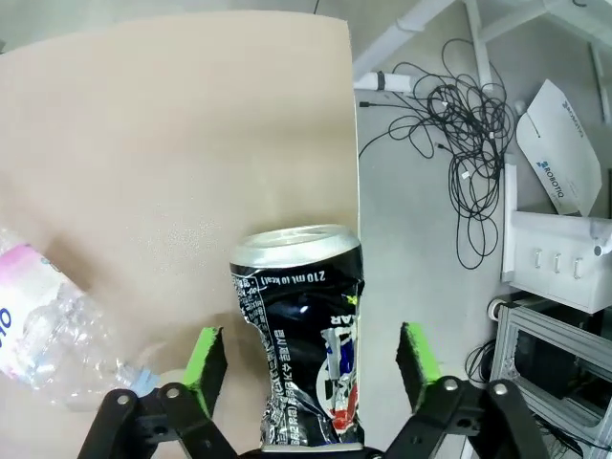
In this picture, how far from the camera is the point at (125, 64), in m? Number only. 0.140
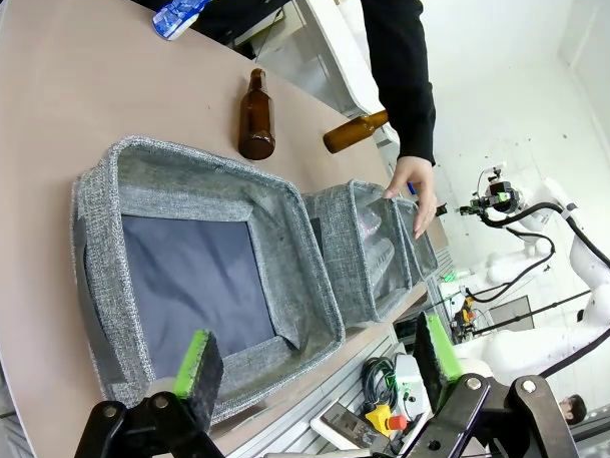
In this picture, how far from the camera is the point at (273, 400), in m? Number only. 0.396
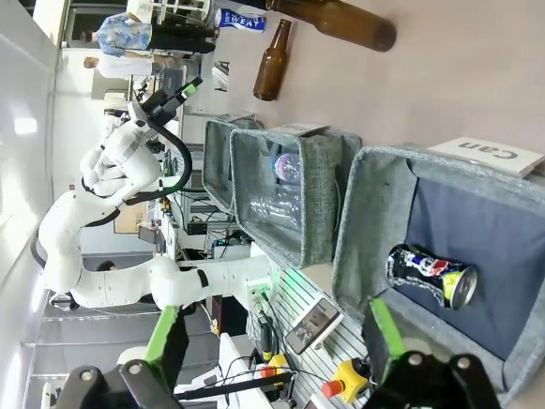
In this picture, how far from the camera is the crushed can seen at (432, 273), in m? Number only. 0.343
